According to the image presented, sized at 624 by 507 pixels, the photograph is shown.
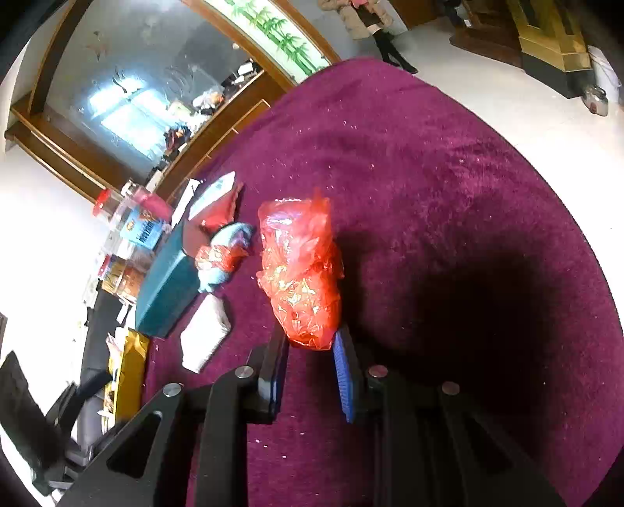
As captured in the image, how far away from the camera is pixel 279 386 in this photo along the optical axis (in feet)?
0.257

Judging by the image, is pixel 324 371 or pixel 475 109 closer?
pixel 324 371

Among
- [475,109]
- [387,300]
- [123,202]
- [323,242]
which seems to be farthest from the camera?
[475,109]

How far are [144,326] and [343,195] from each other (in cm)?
28.5

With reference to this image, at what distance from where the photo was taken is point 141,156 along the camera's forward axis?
1.217m

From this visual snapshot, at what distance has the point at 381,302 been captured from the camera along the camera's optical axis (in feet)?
0.400

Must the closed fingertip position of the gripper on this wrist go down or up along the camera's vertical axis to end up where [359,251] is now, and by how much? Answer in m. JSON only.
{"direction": "up", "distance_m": 0.043}

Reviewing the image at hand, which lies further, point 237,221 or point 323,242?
point 237,221

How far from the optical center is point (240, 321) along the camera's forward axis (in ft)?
0.627

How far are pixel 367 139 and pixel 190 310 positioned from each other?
0.272 meters

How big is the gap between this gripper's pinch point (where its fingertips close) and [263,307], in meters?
0.064

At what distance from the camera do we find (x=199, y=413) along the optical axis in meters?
0.063

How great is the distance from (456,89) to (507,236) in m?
1.898

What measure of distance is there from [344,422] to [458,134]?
19.4 cm

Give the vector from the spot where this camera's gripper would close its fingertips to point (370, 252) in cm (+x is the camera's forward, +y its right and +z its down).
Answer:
(1.2, 3.5, -4.2)

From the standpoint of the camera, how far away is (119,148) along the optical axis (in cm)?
112.3

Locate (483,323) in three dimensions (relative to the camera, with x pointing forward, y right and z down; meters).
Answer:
(0.083, 0.075, 0.027)

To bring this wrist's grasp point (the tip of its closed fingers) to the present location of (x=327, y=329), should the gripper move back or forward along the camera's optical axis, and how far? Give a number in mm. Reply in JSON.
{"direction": "back", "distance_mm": 33}

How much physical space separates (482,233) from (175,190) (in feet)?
4.835

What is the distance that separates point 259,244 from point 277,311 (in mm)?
135

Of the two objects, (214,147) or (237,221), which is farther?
(214,147)

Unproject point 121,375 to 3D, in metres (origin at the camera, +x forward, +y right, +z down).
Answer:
(0.243, -0.282, 0.169)

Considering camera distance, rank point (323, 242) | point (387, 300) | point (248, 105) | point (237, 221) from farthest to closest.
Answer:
point (248, 105)
point (237, 221)
point (387, 300)
point (323, 242)

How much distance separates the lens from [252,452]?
4.73 inches

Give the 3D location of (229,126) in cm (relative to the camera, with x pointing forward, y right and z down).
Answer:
(96.5, -38.7, -64.5)

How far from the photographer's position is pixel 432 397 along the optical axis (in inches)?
2.55

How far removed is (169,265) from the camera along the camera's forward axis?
23.5 cm
